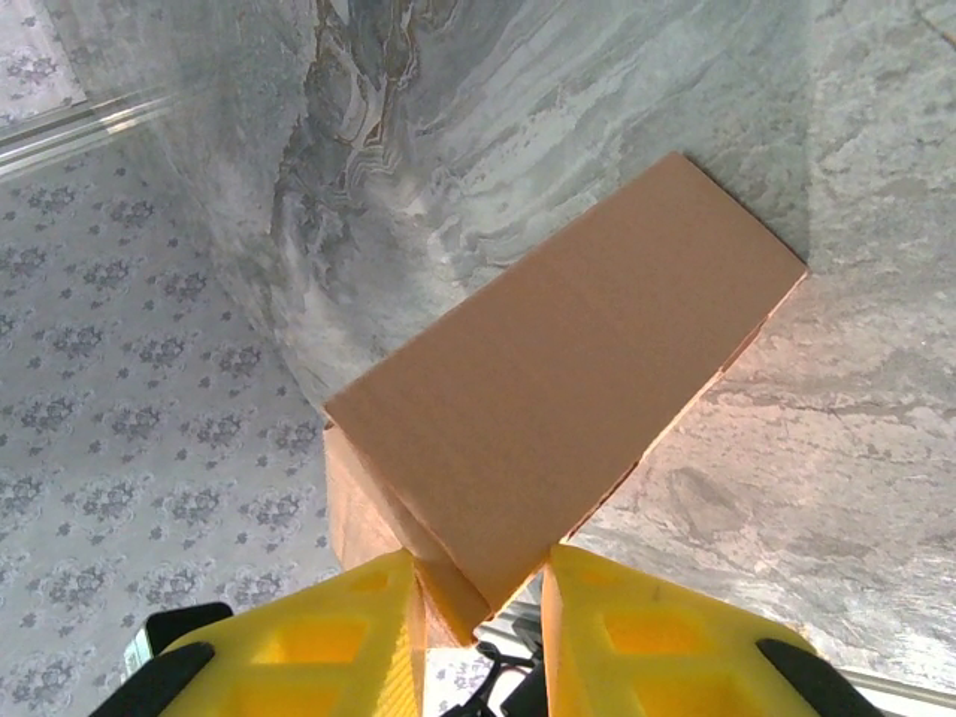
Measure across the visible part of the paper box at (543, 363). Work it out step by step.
Actual span ≈ 3.9 cm
Opposite edges: (475, 295), (640, 460)
Span in the image = sqrt((640 - 475)^2 + (460 - 295)^2) = 233 px
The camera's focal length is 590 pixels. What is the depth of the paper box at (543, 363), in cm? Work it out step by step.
Depth = focal length * actual span / span in the image = 590 * 3.9 / 233 = 9.9 cm
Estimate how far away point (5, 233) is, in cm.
66.7
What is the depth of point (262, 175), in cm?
36.4
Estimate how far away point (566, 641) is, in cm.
6.8
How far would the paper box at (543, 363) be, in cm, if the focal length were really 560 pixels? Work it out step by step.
Depth = focal length * actual span / span in the image = 560 * 3.9 / 233 = 9.4 cm
